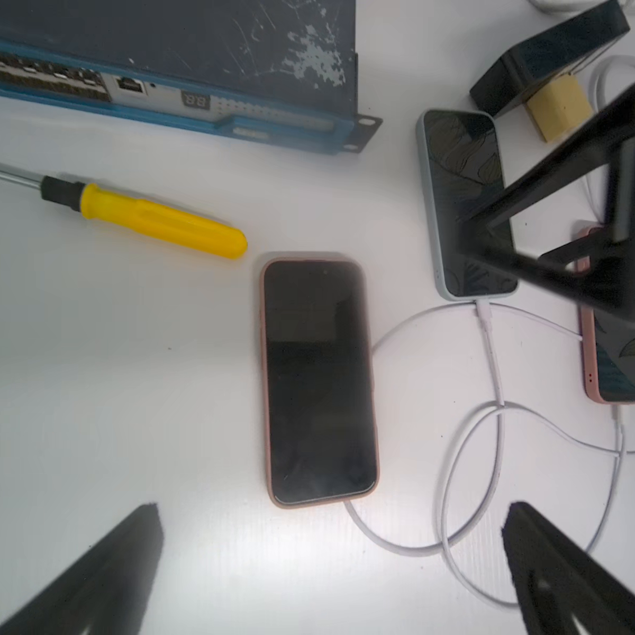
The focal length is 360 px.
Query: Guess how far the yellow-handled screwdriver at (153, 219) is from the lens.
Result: 21 cm.
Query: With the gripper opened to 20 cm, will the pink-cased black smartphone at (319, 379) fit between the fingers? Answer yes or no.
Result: Yes.
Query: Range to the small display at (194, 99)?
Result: 22 cm.
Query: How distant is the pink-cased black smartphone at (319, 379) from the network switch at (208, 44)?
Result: 20 cm.
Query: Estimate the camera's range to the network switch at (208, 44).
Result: 20 cm.
